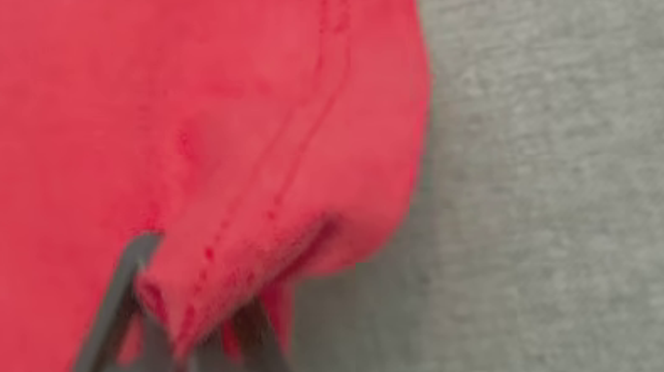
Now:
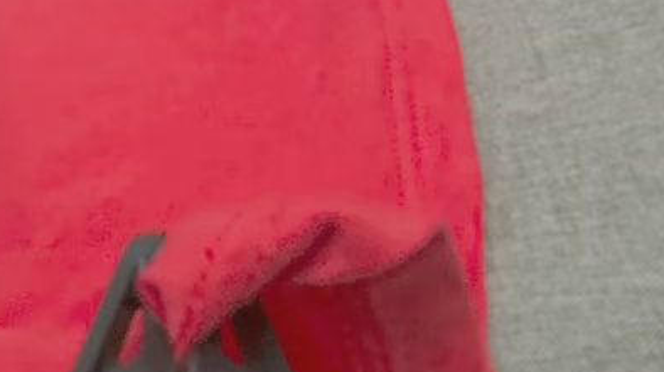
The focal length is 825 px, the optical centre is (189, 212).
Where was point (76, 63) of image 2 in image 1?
out of view
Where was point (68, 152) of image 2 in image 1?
out of view
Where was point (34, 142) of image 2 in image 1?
out of view
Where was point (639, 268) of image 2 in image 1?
out of view
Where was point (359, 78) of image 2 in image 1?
out of view
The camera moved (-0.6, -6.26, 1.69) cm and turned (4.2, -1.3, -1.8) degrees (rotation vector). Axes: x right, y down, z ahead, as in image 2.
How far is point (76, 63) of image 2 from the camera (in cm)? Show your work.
Match in image 1: out of view, so can't triangulate
Depth ≈ 23.1 cm
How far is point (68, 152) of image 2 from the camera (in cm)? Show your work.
Match in image 1: out of view, so can't triangulate
Depth ≈ 20.7 cm
